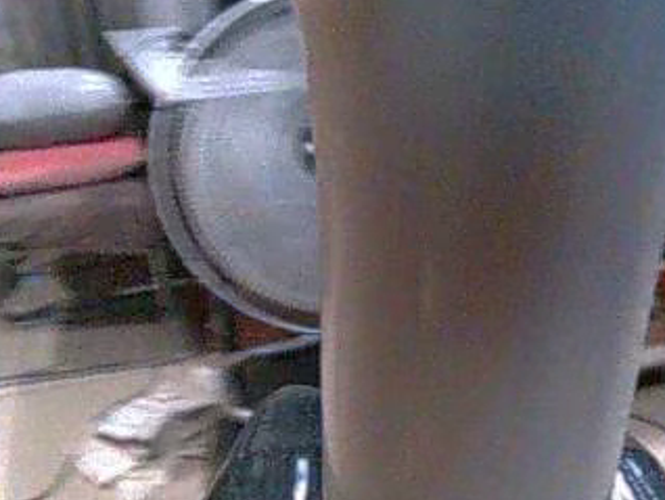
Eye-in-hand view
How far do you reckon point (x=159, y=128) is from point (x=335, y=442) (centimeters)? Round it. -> 100 centimeters.
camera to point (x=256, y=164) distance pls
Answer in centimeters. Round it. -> 101 centimeters.
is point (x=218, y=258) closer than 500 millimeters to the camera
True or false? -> False.
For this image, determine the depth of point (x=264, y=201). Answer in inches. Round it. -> 40 inches.
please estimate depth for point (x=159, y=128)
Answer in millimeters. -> 1023 millimeters.
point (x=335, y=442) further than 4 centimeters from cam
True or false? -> True.
